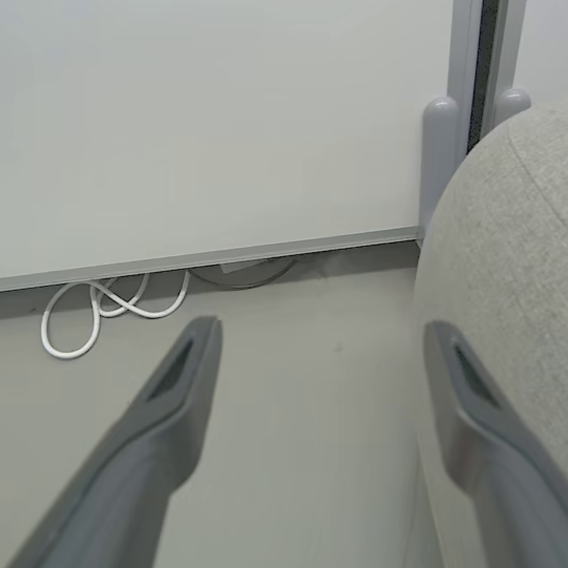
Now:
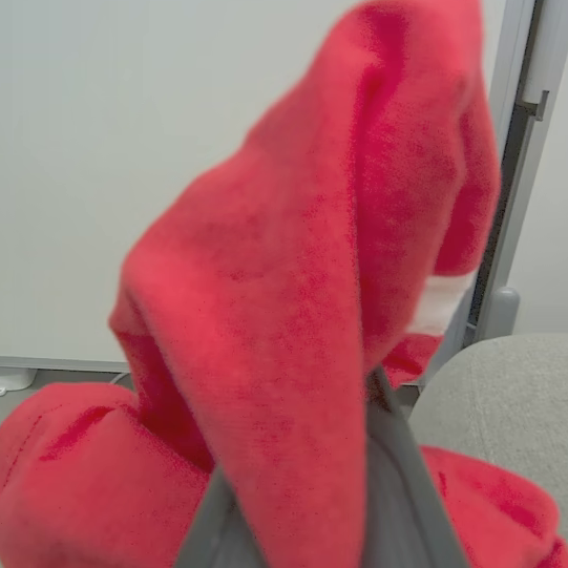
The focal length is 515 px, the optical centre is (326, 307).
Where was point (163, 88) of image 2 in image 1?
out of view
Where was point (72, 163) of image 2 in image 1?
out of view
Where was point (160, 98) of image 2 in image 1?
out of view
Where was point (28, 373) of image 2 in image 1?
out of view
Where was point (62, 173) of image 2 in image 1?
out of view
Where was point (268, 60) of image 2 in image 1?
out of view
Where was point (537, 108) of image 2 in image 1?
out of view
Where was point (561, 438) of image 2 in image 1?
out of view
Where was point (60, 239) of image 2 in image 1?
out of view
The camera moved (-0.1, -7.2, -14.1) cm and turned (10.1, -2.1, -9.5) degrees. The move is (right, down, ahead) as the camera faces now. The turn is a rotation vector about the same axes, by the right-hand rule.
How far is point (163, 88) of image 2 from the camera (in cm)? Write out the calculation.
In image 1: out of view, so can't triangulate
Depth by eye ≈ 60.5 cm
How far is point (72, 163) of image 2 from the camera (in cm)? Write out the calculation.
In image 1: out of view, so can't triangulate
Depth by eye ≈ 65.3 cm
